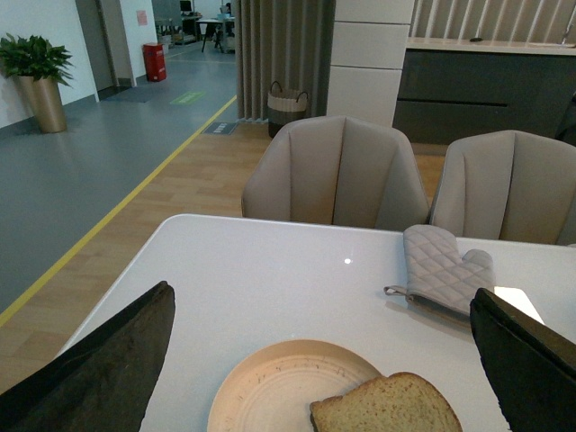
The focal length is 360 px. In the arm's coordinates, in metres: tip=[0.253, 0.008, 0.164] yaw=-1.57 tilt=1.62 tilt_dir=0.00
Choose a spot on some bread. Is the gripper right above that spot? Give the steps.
Bread: at (388, 407)
Spot straight below the gripper: below the picture
Error right in the picture ≈ 0.110 m
Error up in the picture ≈ 0.171 m
Picture right, in the arm's axes = (cos(yaw), sin(yaw)) = (cos(-1.57), sin(-1.57)) = (0.001, -1.000)
Picture up, in the arm's axes = (-sin(yaw), cos(yaw)) = (1.000, 0.001)
Move = error right · picture right + error up · picture up = 0.110 · (0.001, -1.000) + 0.171 · (1.000, 0.001) = (0.171, -0.110) m
New position = tip + move = (0.253, 0.008) + (0.171, -0.110) = (0.424, -0.102) m
Distance to move = √(0.171² + (-0.110)²) = 0.203 m
Lined up (within 0.02 m)? 0.203 ≥ 0.02, so no
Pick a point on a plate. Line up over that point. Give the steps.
Plate: at (271, 386)
Spot straight below the gripper: below the picture
Error right in the picture ≈ -0.019 m
Error up in the picture ≈ 0.224 m
Picture right, in the arm's axes = (cos(yaw), sin(yaw)) = (cos(-1.57), sin(-1.57)) = (0.001, -1.000)
Picture up, in the arm's axes = (-sin(yaw), cos(yaw)) = (1.000, 0.001)
Move = error right · picture right + error up · picture up = -0.019 · (0.001, -1.000) + 0.224 · (1.000, 0.001) = (0.224, 0.019) m
New position = tip + move = (0.253, 0.008) + (0.224, 0.019) = (0.477, 0.027) m
Distance to move = √(0.224² + 0.019²) = 0.225 m
Lined up to begin with (within 0.02 m)? 0.225 ≥ 0.02, so no
